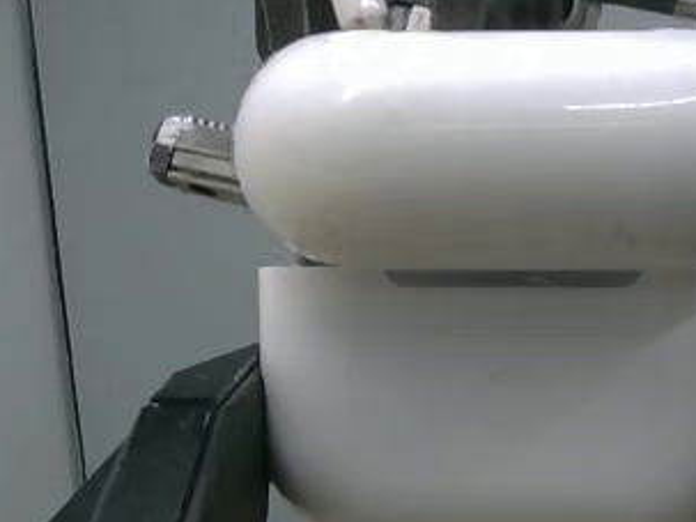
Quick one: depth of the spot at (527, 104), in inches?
about 2.9 inches
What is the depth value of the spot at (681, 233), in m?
about 0.076 metres
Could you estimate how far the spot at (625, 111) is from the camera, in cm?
about 7.3 centimetres
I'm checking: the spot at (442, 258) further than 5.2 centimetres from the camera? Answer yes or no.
yes
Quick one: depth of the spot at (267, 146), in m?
about 0.078 metres
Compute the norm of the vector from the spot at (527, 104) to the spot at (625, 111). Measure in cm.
about 0.8 centimetres
